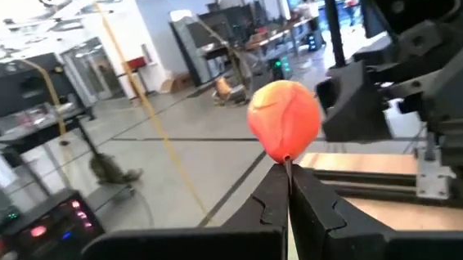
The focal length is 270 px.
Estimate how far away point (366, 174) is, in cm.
62.9
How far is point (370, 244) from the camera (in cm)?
4.2
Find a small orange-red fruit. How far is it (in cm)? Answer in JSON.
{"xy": [283, 120], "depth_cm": 10.4}
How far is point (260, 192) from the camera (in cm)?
7.8
